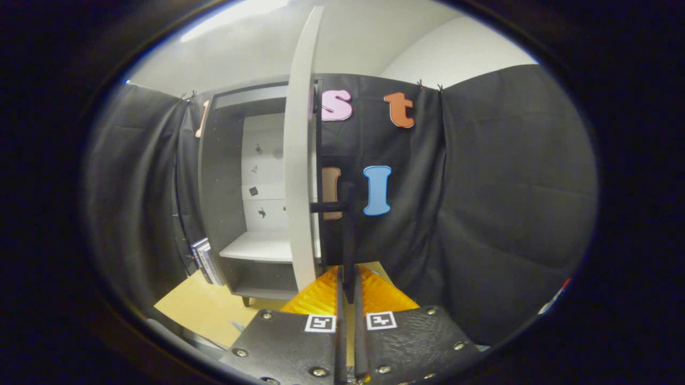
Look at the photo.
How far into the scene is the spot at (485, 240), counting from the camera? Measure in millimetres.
Around 662mm

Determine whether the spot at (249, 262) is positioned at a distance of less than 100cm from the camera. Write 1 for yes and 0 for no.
1

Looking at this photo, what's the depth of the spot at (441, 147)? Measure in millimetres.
Around 956mm

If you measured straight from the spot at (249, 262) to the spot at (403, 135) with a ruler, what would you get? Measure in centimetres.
Around 114.6cm

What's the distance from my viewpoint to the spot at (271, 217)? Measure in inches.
Around 29.0in

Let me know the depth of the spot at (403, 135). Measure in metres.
Around 0.922m

